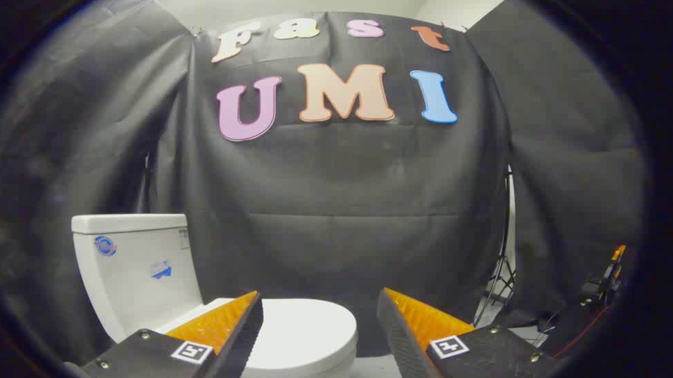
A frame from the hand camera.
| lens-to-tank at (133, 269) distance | 31.0 cm. |
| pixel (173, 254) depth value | 47.6 cm. |
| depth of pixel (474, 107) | 84.4 cm. |
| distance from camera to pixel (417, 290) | 74.5 cm. |
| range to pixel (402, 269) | 75.1 cm. |
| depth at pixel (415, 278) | 74.8 cm. |
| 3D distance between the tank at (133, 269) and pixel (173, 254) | 16.6 cm. |
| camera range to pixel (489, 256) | 77.9 cm. |
